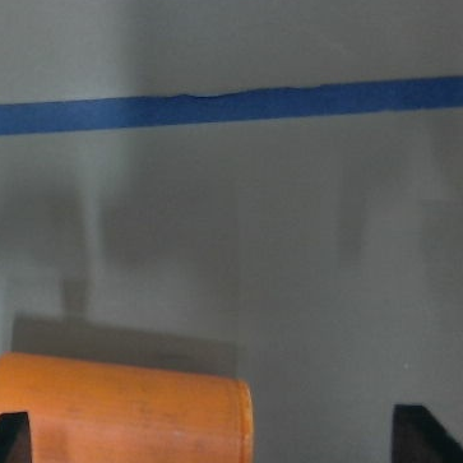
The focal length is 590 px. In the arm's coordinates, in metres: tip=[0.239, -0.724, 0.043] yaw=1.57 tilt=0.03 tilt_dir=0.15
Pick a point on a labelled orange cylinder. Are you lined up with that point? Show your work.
Labelled orange cylinder: at (133, 440)
Where the gripper would land: (201, 390)
Offset right in the picture ≈ -0.020 m
Offset up in the picture ≈ -0.010 m
Picture right, in the arm's axes = (cos(yaw), sin(yaw)) = (cos(1.57), sin(1.57)) = (0.001, 1.000)
Picture up, in the arm's axes = (-sin(yaw), cos(yaw)) = (-1.000, 0.001)
Move = offset right × picture right + offset up × picture up = -0.020 × (0.001, 1.000) + (-0.010) × (-1.000, 0.001) = (0.010, -0.020) m
Goal = tip + move = (0.239, -0.724) + (0.010, -0.020) = (0.249, -0.744) m
Distance to move = √(0.010² + (-0.020)²) = 0.022 m
Lined up (within 0.02 m)? 0.022 ≥ 0.02, so no
